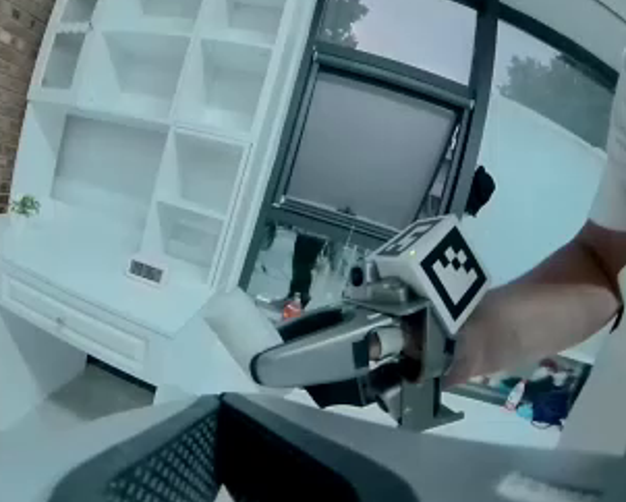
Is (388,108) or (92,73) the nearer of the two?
(92,73)

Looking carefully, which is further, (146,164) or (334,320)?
(146,164)

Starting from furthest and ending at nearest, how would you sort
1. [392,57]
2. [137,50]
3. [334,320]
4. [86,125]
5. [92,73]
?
[392,57], [86,125], [137,50], [92,73], [334,320]

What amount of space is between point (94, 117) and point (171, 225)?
61.2 cm

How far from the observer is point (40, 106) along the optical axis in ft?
2.999

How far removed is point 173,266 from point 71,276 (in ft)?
1.408

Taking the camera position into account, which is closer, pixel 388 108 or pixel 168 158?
pixel 168 158

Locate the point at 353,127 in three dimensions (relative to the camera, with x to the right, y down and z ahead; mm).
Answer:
(232, -644, 1648)

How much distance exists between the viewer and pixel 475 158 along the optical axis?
63.26 inches

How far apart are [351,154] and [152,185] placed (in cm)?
103.0

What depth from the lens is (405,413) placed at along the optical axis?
9.79 inches

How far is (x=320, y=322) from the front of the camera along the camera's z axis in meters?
0.287

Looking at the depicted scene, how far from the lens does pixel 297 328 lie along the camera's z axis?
27.8cm

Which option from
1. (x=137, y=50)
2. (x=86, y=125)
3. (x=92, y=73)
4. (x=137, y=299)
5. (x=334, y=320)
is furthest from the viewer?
(x=86, y=125)

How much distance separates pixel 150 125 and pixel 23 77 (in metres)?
0.715

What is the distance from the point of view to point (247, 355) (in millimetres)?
223

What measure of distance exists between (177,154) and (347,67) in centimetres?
104.2

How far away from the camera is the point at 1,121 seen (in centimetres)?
82.5

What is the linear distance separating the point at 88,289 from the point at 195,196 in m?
0.669

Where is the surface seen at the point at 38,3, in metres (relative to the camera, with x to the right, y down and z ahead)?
(-1.082, -1.117, 0.780)

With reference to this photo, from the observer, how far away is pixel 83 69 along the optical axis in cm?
84.3

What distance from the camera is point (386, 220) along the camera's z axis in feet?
5.780

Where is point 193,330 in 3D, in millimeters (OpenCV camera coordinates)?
(-318, 225, 802)
